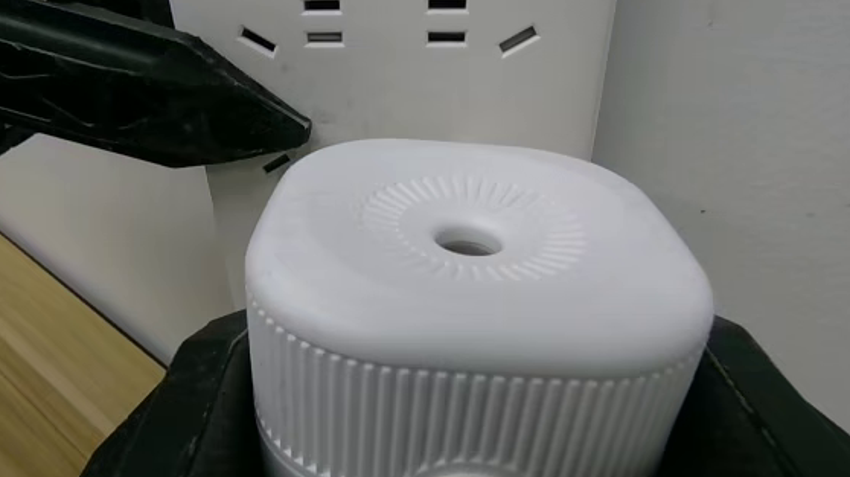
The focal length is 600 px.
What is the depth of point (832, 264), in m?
0.135
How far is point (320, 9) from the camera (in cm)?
12.6
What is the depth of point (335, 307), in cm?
6.2
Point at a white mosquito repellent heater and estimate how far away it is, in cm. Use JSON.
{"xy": [471, 349], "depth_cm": 5.9}
